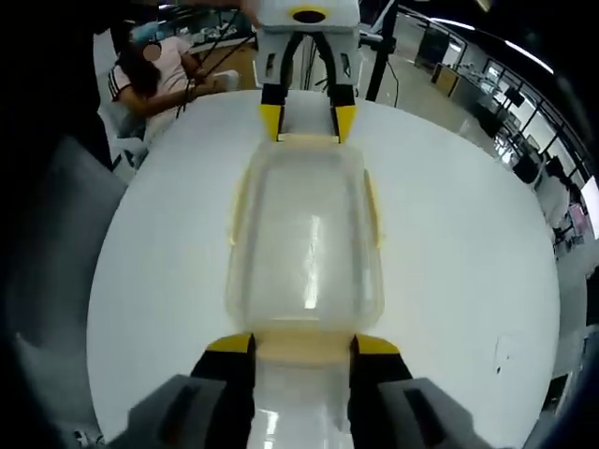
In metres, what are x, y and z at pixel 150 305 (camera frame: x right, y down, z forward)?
(-0.154, 0.067, 0.151)

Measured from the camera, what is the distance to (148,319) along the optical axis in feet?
0.475

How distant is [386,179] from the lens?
228mm

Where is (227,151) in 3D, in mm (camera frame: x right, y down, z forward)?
(-98, -121, 235)

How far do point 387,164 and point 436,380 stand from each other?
11.00 inches

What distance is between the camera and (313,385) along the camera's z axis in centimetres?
13.6

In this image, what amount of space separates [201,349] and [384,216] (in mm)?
229

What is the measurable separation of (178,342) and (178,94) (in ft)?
2.667

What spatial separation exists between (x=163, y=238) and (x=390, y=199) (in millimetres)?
266

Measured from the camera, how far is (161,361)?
12.9 cm

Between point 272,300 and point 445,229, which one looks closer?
point 272,300

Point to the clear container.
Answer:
(304,243)

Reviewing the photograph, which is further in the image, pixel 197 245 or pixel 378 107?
pixel 378 107

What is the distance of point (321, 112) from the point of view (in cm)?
28.5

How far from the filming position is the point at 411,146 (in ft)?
0.876

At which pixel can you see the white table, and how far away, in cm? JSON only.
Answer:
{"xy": [468, 271], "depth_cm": 18.3}

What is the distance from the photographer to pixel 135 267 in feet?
0.539

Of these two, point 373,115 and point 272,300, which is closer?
point 272,300

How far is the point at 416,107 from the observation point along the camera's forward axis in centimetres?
185.8
